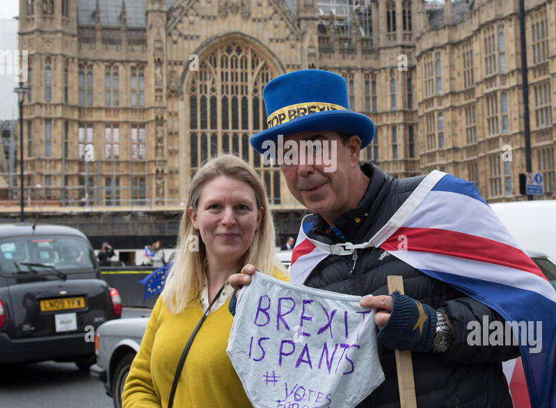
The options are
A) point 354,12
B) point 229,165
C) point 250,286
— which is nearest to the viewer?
point 250,286

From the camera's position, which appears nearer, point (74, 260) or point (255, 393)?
point (255, 393)

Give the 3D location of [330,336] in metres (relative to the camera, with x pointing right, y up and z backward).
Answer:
(0.16, -0.40, -2.05)

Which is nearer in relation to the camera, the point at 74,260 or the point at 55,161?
the point at 74,260

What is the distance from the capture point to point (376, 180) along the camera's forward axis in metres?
2.23

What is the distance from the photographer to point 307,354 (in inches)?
82.7

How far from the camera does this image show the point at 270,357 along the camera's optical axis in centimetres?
214

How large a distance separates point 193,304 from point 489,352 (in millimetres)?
1178

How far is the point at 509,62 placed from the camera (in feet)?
110

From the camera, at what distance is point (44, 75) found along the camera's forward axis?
1489 inches

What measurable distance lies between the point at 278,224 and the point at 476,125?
12.2m

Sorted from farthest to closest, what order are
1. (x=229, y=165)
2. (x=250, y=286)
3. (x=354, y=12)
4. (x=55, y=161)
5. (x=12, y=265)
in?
(x=354, y=12) → (x=55, y=161) → (x=12, y=265) → (x=229, y=165) → (x=250, y=286)

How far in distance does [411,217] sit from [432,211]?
70 mm

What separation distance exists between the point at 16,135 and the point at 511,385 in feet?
147

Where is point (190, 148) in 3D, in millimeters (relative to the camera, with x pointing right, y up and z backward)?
(-5153, 3288, -40390)

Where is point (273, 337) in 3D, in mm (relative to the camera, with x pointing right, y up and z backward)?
(-14, -418, -2154)

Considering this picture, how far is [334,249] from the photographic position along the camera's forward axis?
218 cm

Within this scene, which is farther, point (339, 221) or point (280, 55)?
point (280, 55)

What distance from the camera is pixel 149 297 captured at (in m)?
10.1

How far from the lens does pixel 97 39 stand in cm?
3927

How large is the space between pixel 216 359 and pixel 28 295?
6552 mm

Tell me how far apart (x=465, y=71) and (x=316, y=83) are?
37818 mm

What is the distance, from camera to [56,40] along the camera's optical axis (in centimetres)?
3790
